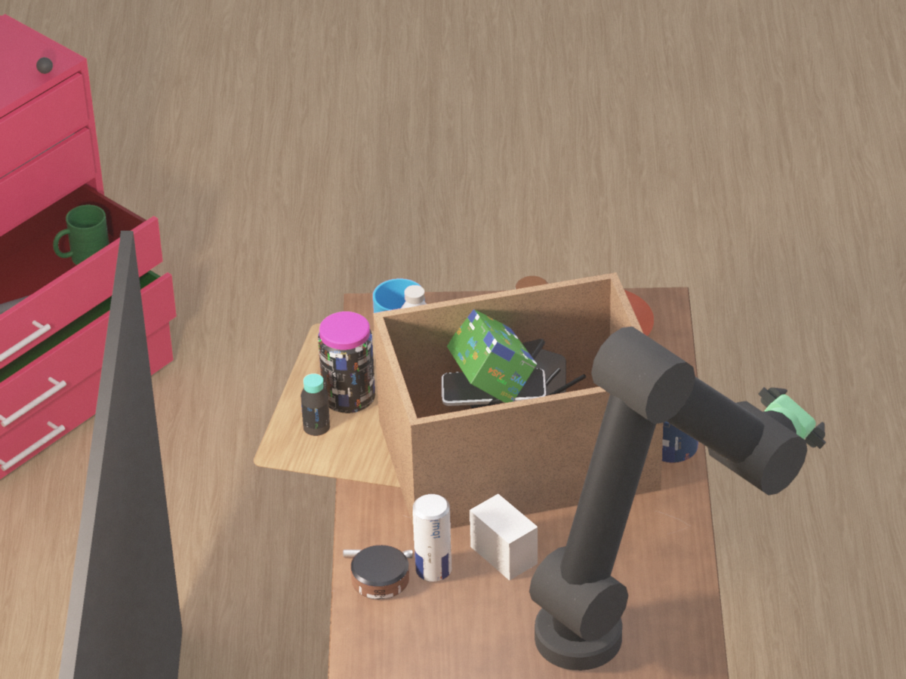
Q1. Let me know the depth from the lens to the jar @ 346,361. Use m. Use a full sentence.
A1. From where the picture was taken, the jar @ 346,361 is about 4.36 meters away.

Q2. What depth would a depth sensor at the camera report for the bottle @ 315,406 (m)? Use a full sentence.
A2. The depth at the bottle @ 315,406 is 4.36 meters.

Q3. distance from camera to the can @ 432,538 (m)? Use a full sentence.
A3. The range from the camera to the can @ 432,538 is 4.09 meters.

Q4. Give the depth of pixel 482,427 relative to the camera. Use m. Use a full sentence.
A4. The picture puts pixel 482,427 at a depth of 4.12 meters.

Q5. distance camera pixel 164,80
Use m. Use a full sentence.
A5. Looking through the camera, pixel 164,80 is about 6.53 meters away.

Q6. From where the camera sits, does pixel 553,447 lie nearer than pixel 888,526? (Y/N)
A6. Y

